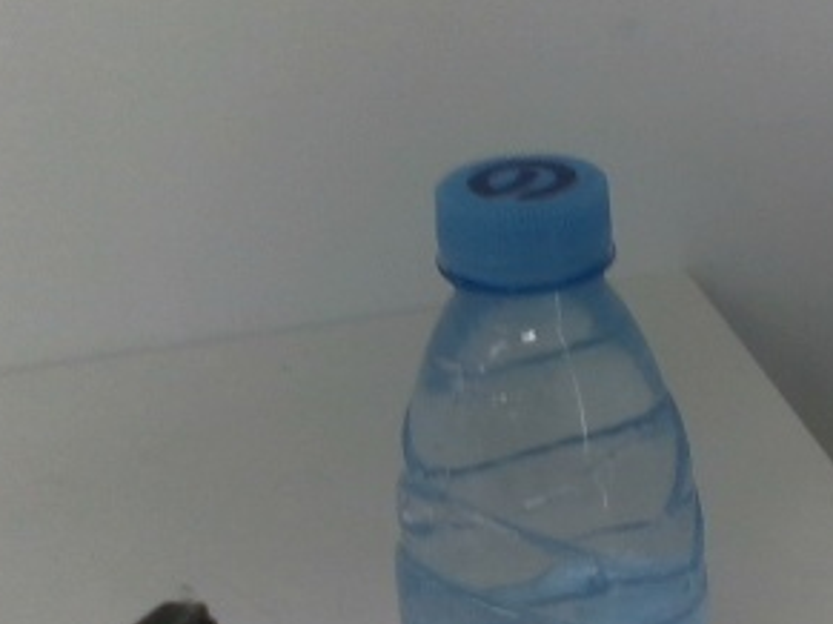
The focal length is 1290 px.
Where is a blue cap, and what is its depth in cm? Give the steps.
Location: (525, 204)
Opposite edges: (440, 228), (608, 218)
Size in the image = √((608 − 440)² + (228 − 218)²) = 168 px
Physical size ≈ 2.9 cm
Depth = focal length × physical size / size in the image = 1290 × 2.9 / 168 = 22.3 cm
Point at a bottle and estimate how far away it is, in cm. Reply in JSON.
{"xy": [548, 556], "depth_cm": 24.1}
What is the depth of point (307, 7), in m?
0.493
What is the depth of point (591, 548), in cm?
24.1
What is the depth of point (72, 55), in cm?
48.3
